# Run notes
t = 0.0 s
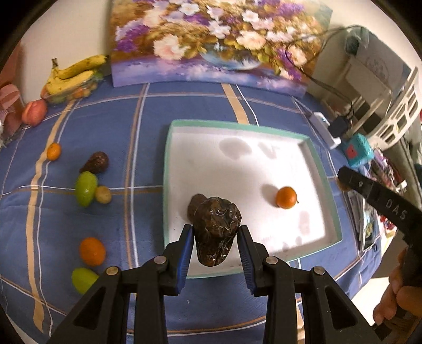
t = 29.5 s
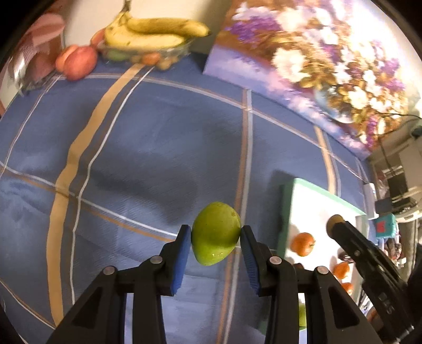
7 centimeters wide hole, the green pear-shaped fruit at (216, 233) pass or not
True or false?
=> True.
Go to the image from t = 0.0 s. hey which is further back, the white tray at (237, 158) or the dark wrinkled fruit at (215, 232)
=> The white tray.
